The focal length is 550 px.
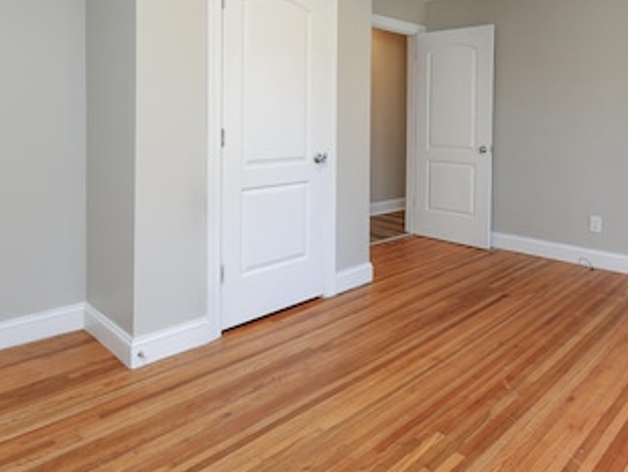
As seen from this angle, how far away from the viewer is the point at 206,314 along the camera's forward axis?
3.05 m

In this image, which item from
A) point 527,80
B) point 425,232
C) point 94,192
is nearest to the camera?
point 94,192

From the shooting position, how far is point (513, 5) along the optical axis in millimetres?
4706

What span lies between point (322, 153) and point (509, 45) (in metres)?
2.35

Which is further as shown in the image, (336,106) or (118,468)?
(336,106)

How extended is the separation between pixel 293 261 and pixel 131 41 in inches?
61.7

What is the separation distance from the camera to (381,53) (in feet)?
23.7

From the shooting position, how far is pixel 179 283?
2935mm

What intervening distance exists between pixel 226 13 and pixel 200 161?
806mm

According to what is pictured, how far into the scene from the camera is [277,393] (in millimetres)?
2467

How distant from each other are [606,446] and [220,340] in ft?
6.37

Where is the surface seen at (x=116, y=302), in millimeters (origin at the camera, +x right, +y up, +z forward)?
(-1003, -339, 2945)

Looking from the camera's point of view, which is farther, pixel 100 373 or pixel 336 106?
pixel 336 106

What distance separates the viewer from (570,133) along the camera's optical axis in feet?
14.7

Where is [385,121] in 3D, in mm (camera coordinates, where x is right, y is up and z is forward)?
(968, 1532, 7317)

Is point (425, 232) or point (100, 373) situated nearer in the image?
point (100, 373)

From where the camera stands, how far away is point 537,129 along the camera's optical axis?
184 inches

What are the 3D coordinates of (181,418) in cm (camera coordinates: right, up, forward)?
(-52, -73, 228)

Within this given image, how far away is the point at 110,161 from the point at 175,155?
1.16 ft

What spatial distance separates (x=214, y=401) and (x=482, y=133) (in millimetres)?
3617

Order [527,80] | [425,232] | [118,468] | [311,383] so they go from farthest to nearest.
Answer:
[425,232] → [527,80] → [311,383] → [118,468]

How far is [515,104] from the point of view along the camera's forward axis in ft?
15.8

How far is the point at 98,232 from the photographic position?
10.1 ft
